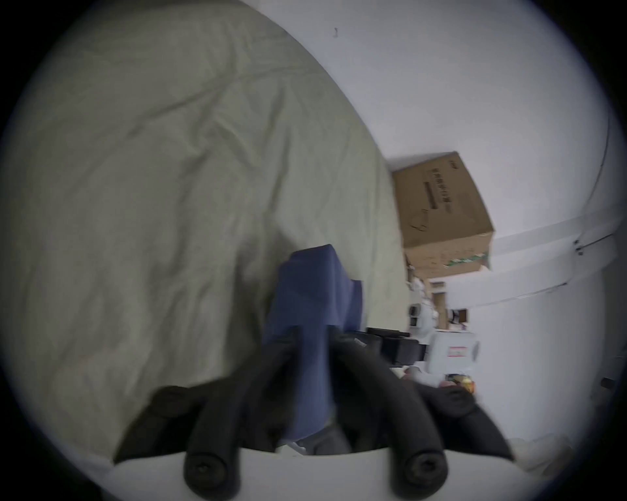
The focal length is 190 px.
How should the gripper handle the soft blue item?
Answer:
Close the fingers gently around a fold of it and lift slowly so it doesn't slip or snag.
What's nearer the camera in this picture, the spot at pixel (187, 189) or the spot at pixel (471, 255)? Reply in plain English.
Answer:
Going with the spot at pixel (187, 189).
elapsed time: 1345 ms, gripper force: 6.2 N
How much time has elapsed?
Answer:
The elapsed time is 1345 ms.
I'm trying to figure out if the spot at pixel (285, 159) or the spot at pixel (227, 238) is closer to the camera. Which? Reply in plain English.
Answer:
I'd say the spot at pixel (227, 238).
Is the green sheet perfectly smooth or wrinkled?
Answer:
Slightly wrinkled
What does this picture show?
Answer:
A wide-angle view from a gripper shows its dark fingers at a folded blue item on a green sheet, with a cardboard box and pale walls off to the right.
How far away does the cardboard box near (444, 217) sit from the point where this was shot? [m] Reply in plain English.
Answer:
About 0.775 meters from the camera.
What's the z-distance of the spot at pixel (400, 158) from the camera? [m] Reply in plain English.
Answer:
1.018 meters, roughly.
